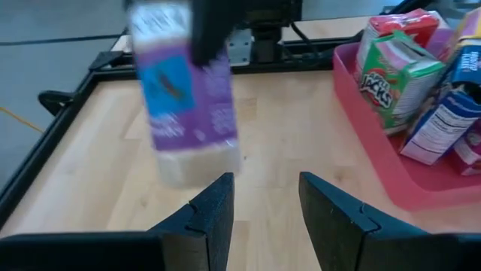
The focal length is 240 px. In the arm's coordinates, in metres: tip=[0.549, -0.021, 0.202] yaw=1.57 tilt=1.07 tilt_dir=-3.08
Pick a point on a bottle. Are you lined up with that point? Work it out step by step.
Bottle: pixel (188, 98)
Going straight down, the gripper lands: below the picture
Gap right in the picture ≈ -0.028 m
Gap up in the picture ≈ 0.019 m
Picture right, in the arm's axes = (cos(yaw), sin(yaw)) = (cos(1.57), sin(1.57)) = (0.001, 1.000)
Picture up, in the arm's axes = (-sin(yaw), cos(yaw)) = (-1.000, 0.001)
Move = gap right × picture right + gap up × picture up = -0.028 × (0.001, 1.000) + 0.019 × (-1.000, 0.001) = (-0.019, -0.028) m
Target = tip + move = (0.549, -0.021) + (-0.019, -0.028) = (0.530, -0.049) m
Distance to move = √((-0.019)² + (-0.028)²) = 0.034 m
Lined up (within 0.02 m)? 0.034 ≥ 0.02, so no
